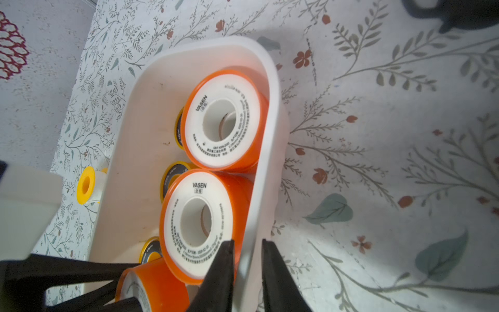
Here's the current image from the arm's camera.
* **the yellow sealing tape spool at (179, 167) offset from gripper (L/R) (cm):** left: 7.5
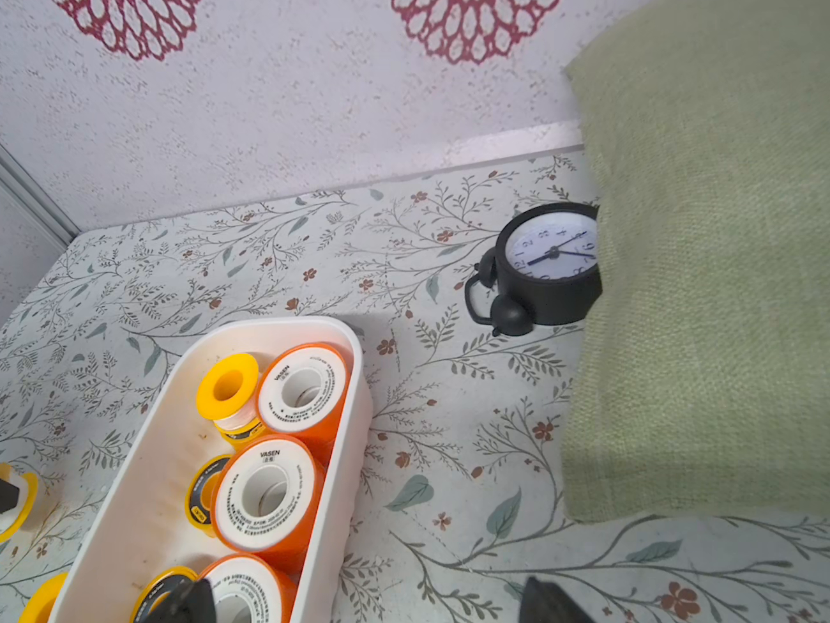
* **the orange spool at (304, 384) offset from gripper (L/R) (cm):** left: 4.8
